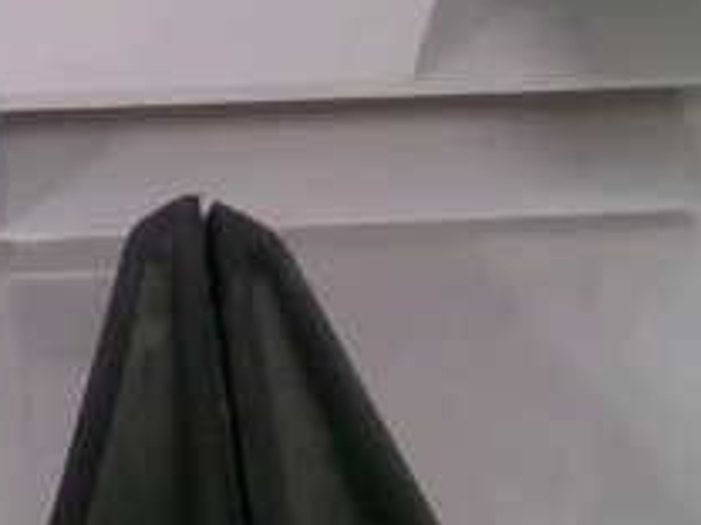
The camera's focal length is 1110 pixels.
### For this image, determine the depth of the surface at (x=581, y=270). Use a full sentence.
Relative to the camera, the surface at (x=581, y=270) sits at a depth of 73.4 cm.

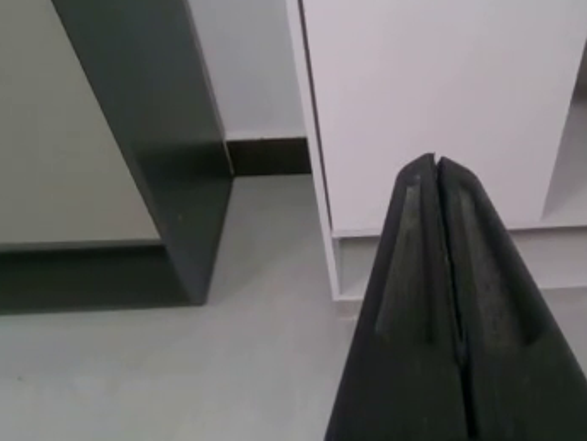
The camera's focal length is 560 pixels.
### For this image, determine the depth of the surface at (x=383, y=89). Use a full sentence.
Relative to the camera, the surface at (x=383, y=89) sits at a depth of 46.6 cm.

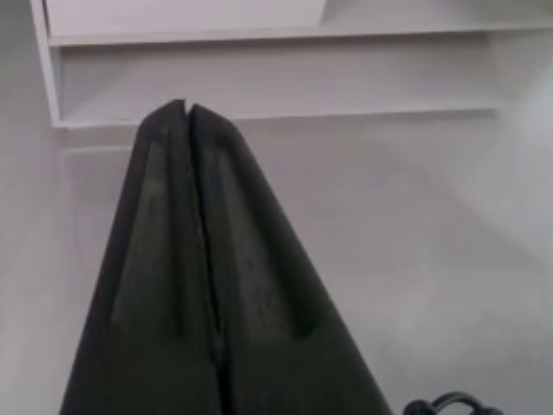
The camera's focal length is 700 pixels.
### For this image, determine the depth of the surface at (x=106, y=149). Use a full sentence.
Relative to the camera, the surface at (x=106, y=149) sits at a depth of 66.2 cm.

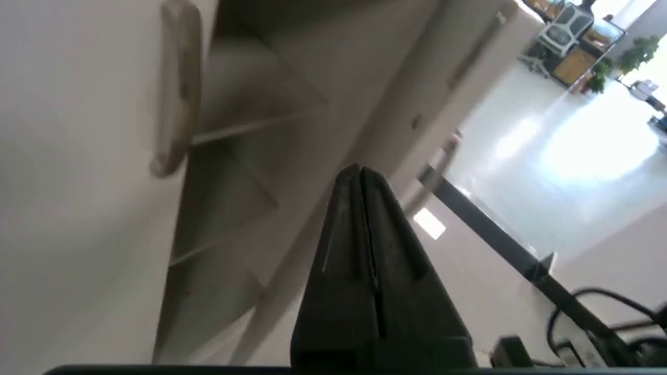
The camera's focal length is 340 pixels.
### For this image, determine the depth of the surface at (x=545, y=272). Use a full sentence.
Relative to the camera, the surface at (x=545, y=272) sits at a depth of 137.3 cm.

